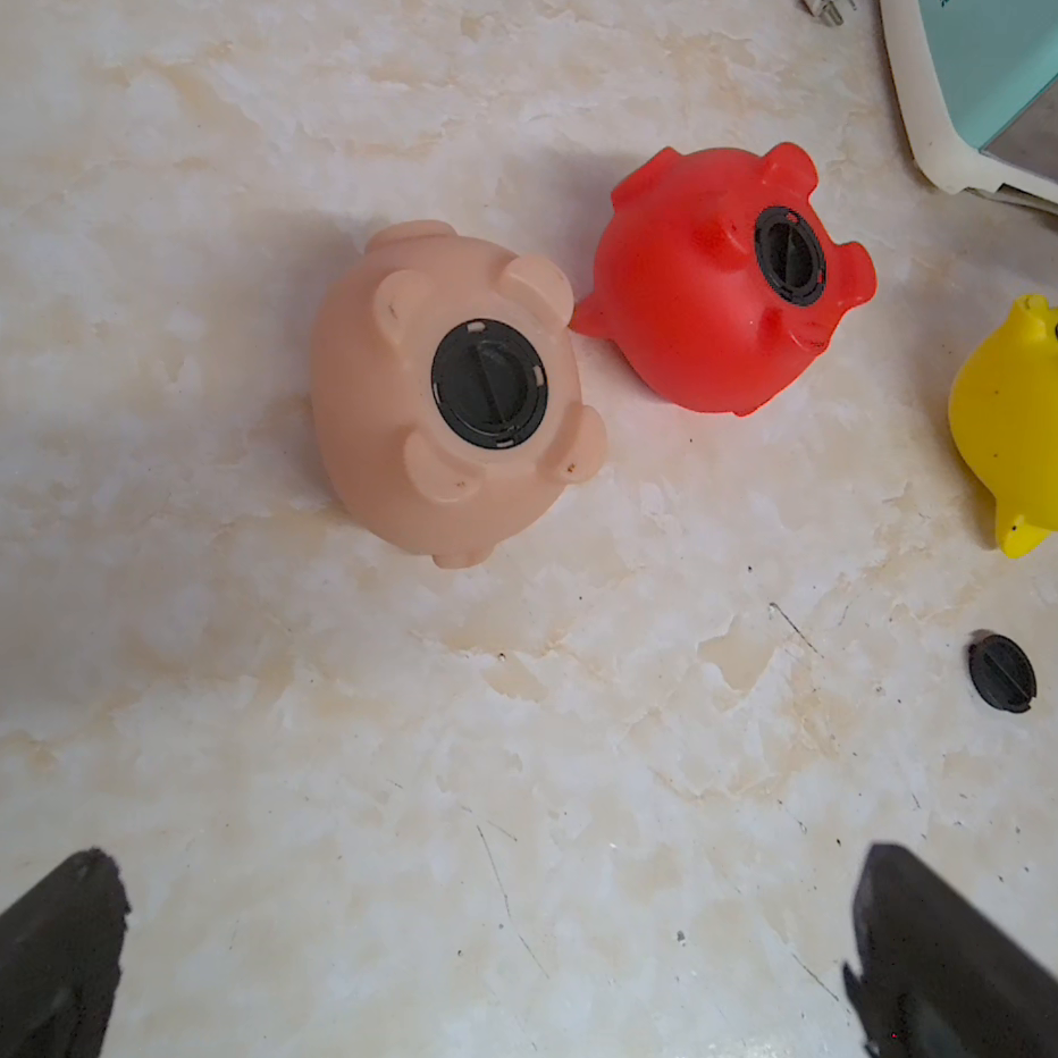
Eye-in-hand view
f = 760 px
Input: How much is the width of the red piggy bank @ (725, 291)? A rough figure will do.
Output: Approximately 11 cm.
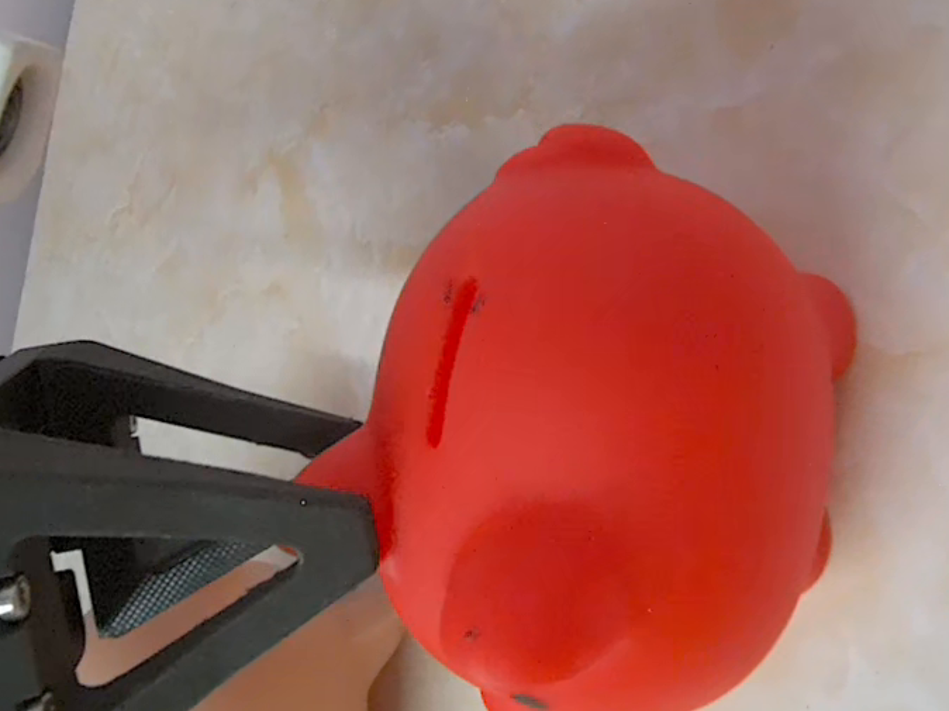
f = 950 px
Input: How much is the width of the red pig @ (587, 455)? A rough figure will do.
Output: Approximately 10 cm.
